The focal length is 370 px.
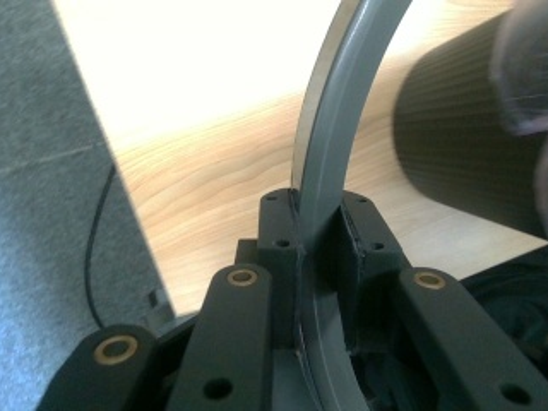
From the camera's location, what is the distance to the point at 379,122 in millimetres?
420

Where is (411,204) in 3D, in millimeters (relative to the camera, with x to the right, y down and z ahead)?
(166, -1, 444)

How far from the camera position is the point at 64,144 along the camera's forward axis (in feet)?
3.084

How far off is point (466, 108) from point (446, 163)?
0.057 metres

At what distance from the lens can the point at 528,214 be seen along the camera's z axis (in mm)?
271

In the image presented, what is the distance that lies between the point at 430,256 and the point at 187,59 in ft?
1.187

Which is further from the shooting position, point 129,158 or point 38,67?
point 38,67

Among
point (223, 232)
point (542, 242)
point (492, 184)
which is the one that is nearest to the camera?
point (492, 184)

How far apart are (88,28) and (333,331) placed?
0.375 meters

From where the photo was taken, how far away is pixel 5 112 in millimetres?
904

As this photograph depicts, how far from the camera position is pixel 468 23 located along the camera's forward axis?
0.420m

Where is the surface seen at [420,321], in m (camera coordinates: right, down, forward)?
(0.025, 0.020, 0.063)

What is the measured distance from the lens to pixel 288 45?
15.25 inches

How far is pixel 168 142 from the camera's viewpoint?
381 mm

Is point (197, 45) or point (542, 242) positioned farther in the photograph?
point (542, 242)

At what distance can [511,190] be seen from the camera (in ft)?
0.879

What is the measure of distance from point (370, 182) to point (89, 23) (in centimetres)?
33.0
